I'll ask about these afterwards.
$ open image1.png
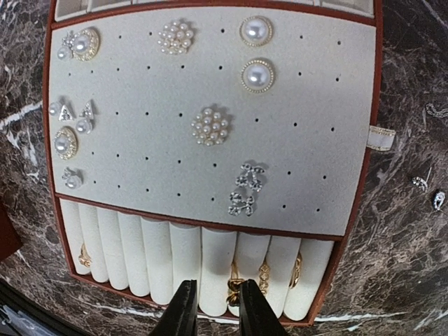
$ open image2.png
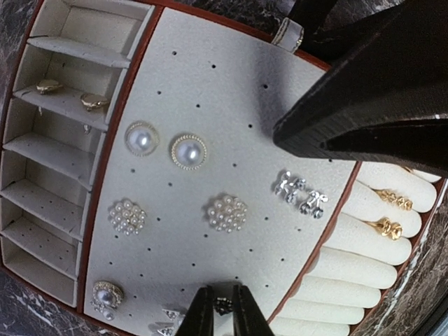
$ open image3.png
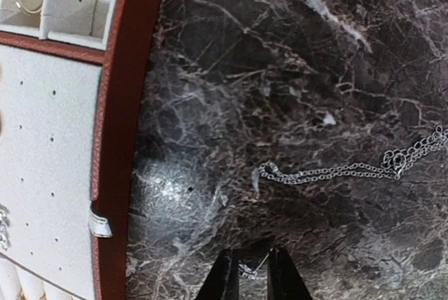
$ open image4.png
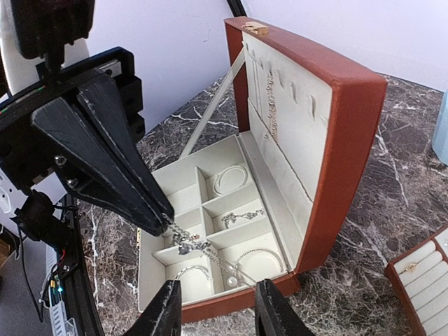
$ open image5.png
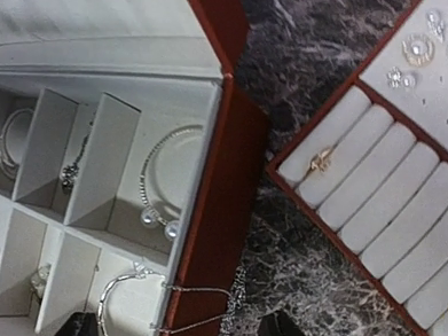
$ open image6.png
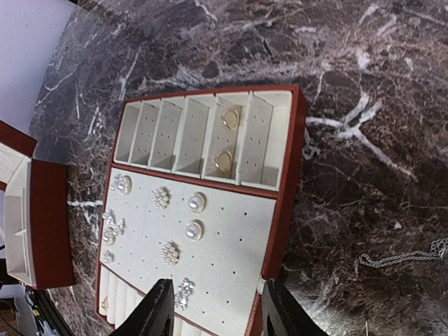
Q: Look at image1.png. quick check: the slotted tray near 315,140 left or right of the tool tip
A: right
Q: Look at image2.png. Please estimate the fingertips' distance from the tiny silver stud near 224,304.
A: 0.4 centimeters
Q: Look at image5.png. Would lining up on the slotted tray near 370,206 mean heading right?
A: yes
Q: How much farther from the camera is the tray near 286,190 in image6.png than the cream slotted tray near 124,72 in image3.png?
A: 3.8 centimeters
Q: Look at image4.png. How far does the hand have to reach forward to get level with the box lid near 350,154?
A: 3.4 centimeters
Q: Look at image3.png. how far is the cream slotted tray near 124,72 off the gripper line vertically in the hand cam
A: up by 6.2 centimeters
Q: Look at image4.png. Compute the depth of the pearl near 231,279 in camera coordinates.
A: 26.3 centimeters
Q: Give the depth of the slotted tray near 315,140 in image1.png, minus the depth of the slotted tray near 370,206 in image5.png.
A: -6.9 centimeters
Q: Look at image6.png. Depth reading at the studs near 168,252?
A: 14.3 centimeters
